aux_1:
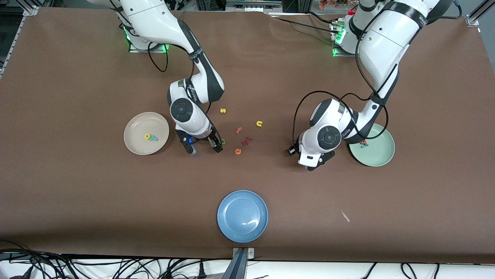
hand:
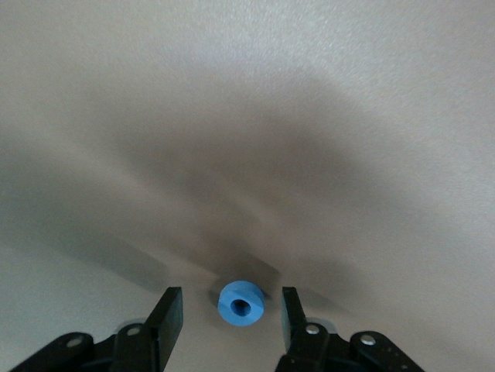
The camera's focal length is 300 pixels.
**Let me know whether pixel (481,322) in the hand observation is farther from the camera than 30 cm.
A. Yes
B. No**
B.

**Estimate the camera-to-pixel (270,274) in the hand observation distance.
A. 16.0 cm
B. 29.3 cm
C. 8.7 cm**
A.

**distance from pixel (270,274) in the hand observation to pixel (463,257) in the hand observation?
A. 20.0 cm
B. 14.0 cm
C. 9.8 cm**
C.

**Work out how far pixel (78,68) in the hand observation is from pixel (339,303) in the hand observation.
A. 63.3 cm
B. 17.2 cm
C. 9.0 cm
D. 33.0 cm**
B.

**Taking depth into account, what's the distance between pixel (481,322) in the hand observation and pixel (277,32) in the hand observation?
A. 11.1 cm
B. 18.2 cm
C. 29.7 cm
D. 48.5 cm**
B.

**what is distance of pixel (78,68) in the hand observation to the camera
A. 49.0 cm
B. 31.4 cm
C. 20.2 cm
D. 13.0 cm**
D.

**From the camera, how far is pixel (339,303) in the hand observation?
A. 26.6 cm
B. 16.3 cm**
B.

